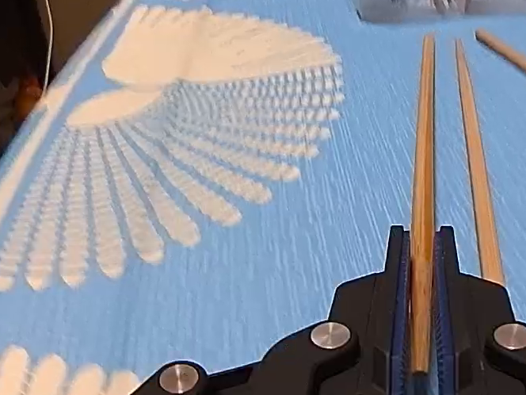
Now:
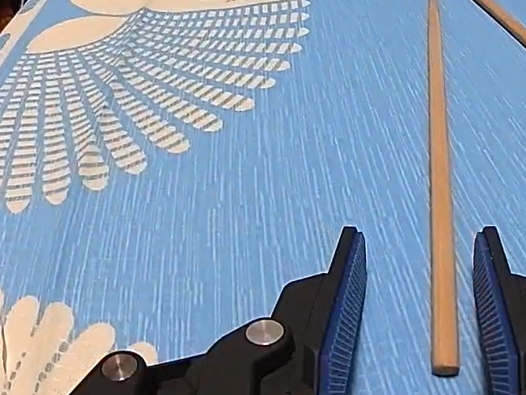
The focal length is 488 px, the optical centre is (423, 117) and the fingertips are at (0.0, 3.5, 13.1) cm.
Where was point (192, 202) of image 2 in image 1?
[250, 271]
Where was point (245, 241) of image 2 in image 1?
[306, 306]
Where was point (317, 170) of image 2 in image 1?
[368, 233]
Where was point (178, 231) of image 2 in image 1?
[238, 299]
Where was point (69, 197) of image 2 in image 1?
[125, 269]
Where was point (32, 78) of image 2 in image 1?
[74, 150]
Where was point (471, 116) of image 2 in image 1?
[509, 168]
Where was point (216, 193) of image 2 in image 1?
[272, 261]
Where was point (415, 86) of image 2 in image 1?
[453, 144]
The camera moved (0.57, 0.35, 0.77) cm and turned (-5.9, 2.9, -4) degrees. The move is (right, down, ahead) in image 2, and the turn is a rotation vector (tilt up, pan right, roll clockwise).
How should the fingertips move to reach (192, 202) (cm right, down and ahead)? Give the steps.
Match in image 1: (250, 271)
Lens distortion: too large to triangulate
Depth by eye ≈ 13.8 cm
Right of the camera ≈ -7.2 cm
Down from the camera ≈ 2.6 cm
Offset = (right, down, depth) - fingertips = (-7.2, 2.6, 13.8) - (0.0, 3.5, 13.1) = (-7.2, -0.9, 0.7) cm
Would the fingertips close on that exact spot? no
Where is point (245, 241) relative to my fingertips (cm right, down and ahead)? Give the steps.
Match in image 1: (306, 306)
Lens distortion: too large to triangulate
Depth by eye ≈ 13.0 cm
Right of the camera ≈ -5.1 cm
Down from the camera ≈ 3.6 cm
Offset = (right, down, depth) - fingertips = (-5.1, 3.6, 13.0) - (0.0, 3.5, 13.1) = (-5.1, 0.1, -0.1) cm
Would the fingertips close on that exact spot? no
